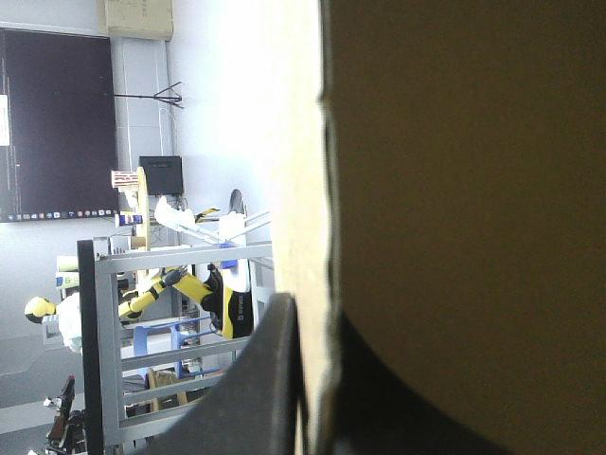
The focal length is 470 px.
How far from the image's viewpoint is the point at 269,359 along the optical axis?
3.33 inches

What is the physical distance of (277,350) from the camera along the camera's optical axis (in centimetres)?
8.8

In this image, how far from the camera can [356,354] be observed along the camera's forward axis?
3.37 inches

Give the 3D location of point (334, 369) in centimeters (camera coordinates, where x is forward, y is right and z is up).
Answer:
(8.1, 0.6, -2.8)

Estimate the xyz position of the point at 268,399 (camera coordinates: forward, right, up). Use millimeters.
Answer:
(72, -5, -30)

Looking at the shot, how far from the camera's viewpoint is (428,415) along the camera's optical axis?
66 millimetres

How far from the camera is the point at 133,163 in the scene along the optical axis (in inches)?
174.05

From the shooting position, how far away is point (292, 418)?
0.241ft

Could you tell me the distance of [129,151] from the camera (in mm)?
4415

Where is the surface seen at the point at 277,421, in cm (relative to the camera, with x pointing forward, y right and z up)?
(6.5, -0.3, -3.0)

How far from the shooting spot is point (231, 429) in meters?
0.064

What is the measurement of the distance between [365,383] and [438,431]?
0.054ft

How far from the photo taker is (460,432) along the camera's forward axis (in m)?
0.061
